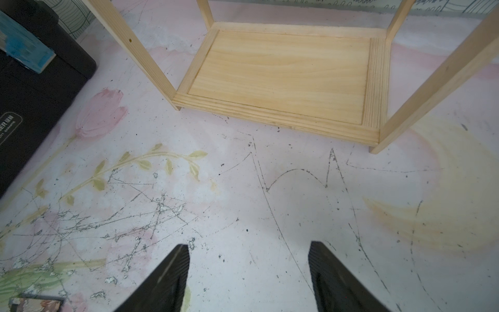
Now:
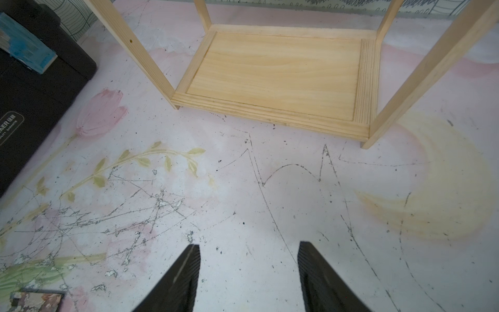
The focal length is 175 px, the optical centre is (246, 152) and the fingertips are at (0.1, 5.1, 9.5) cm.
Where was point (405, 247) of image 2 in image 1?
[416, 258]
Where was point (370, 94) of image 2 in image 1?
[380, 96]
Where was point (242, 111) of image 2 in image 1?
[245, 113]
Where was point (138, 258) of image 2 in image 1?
[138, 265]
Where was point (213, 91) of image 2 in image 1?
[216, 91]
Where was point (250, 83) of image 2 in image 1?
[254, 84]
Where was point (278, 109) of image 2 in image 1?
[283, 111]
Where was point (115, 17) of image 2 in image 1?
[114, 15]
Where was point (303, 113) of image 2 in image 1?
[309, 116]
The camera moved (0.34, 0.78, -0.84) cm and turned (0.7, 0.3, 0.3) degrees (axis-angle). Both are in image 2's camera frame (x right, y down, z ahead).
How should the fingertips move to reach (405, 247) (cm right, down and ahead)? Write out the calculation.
Match in image 1: (416, 258)
Lens distortion: small
With the camera's turn undone = (416, 258) rotated by (-0.7, -0.3, -0.3) degrees = (416, 260)
Parallax in y = 260 - 247 = 13 px
Pixels from centre = 260 - 152 = 108 px
Depth = (focal length * move down - pixels from centre * move ahead) / parallax = (175 * 0.78 - 108 * (-0.84)) / 13 = (136.5 - (-90.72)) / 13 = 227.22 / 13 = 17.5 cm
Right of the camera: about 15.9 cm
Down from the camera: about 8.8 cm
From the fingertips = (right, down, depth) - fingertips = (15.9, 8.8, 17.5) - (0.1, 5.1, 9.5) = (15.8, 3.7, 8.0) cm
Is that point where the fingertips would close? no
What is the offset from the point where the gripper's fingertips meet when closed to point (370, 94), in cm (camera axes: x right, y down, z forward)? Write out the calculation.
Match in image 1: (380, 96)
Lens distortion: small
With the camera's turn undone = (380, 96) rotated by (-0.7, -0.3, -0.3) degrees = (378, 98)
Parallax in x = 378 - 370 = 8 px, too small to triangulate
Depth by eye: about 23.0 cm
Right of the camera: about 16.3 cm
Down from the camera: about -7.2 cm
From the fingertips = (right, down, depth) - fingertips = (16.3, -7.2, 23.0) - (0.1, 5.1, 9.5) = (16.2, -12.3, 13.5) cm
Is that point where the fingertips would close? no
